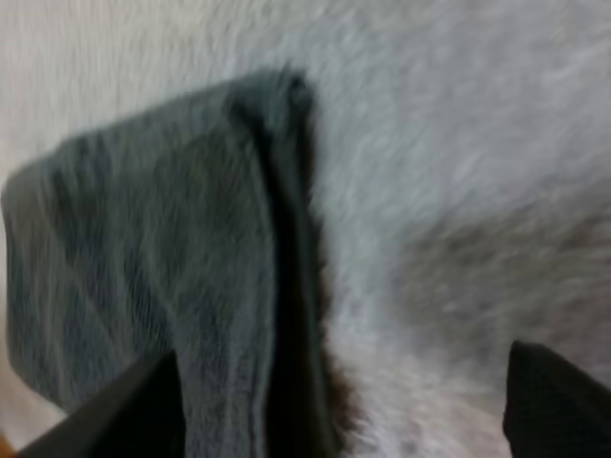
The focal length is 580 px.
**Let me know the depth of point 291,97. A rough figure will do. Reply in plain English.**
That's 7 inches.

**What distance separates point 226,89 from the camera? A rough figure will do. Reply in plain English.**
8 inches or so.

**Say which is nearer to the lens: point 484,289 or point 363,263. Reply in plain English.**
Point 484,289.

